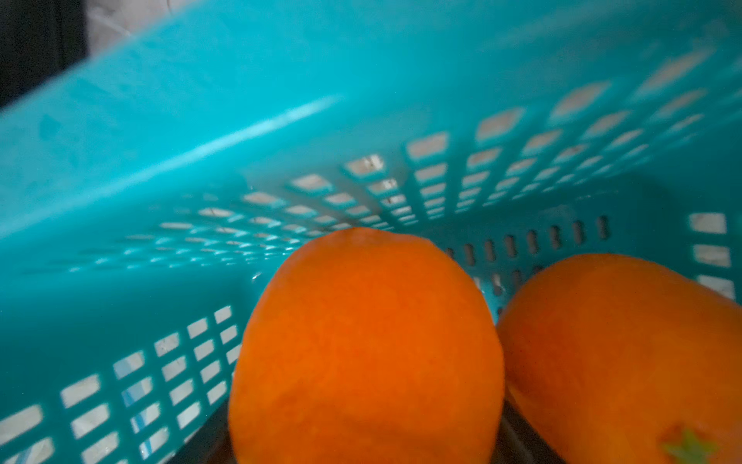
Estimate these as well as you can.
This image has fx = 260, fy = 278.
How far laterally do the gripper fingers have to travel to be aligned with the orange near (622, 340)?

Close to 7.2 centimeters to the right.

